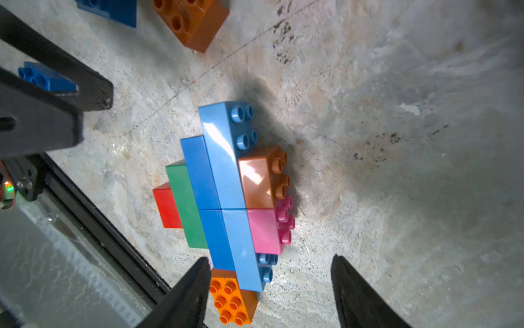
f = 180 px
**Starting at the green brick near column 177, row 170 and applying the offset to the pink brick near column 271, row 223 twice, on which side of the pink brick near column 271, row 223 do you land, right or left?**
right

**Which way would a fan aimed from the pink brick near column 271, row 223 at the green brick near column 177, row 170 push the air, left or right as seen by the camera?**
left

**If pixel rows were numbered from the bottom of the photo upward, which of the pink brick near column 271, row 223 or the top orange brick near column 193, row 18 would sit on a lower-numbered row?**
the pink brick

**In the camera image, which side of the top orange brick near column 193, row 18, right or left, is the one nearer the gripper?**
right

